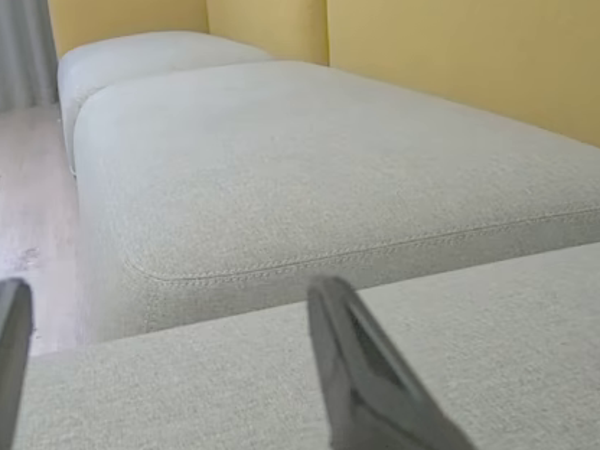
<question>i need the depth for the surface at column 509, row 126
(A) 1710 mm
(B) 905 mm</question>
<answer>B</answer>
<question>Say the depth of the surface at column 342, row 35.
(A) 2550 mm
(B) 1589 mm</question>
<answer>B</answer>
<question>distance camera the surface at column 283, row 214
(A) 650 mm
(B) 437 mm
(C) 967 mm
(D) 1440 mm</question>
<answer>A</answer>
